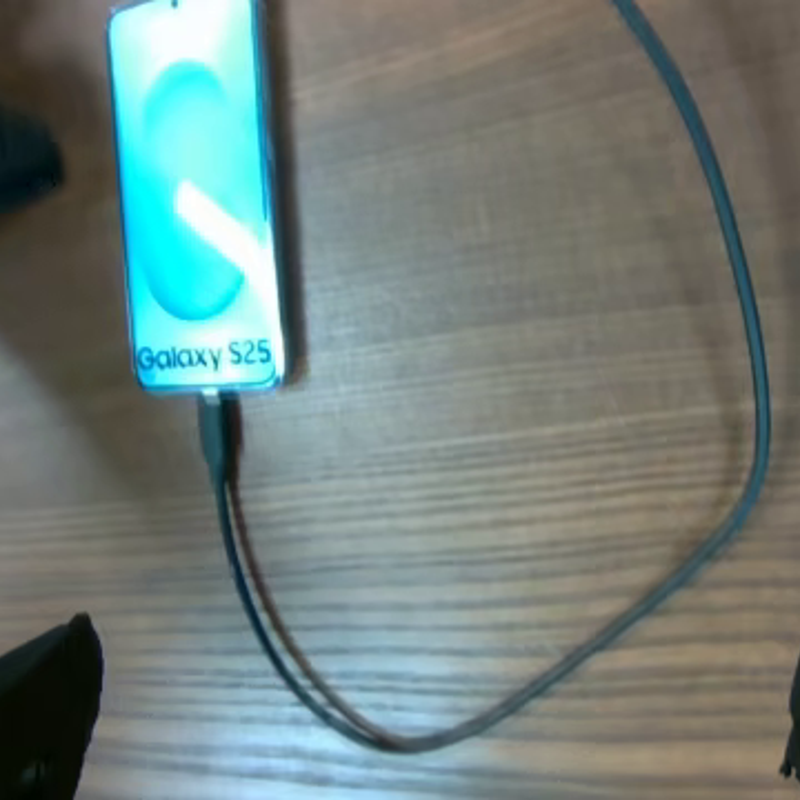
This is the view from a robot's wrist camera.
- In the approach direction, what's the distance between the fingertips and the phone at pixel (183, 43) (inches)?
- approx. 8.8 inches
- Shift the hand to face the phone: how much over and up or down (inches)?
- left by 3.9 inches, up by 3.2 inches
